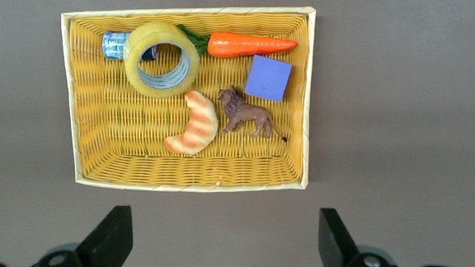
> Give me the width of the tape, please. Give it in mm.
roughly 113 mm
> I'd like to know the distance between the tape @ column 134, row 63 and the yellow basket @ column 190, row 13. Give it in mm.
Straight line: 112 mm.
